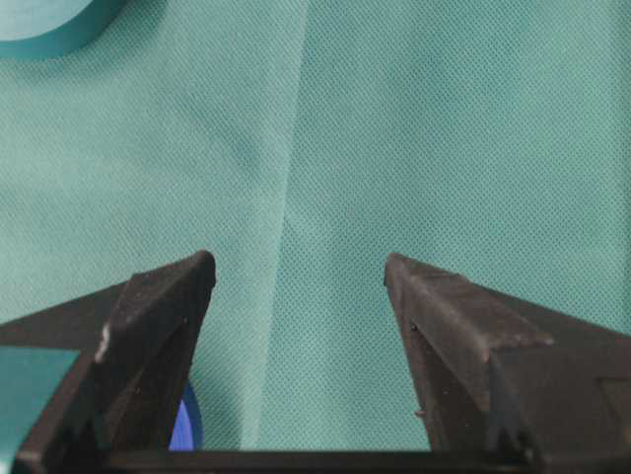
Input: Find out if the point at <139, 206> is farther than 10 centimeters from the camera
Return a boolean.
Output: True
Input: the depth at the point at <402, 282>? (in centimetres) Just the number.
Output: 14.0
Input: Estimate how far from the lens the point at <514, 365> is. (in centimetres) Just the number.
Output: 8.5
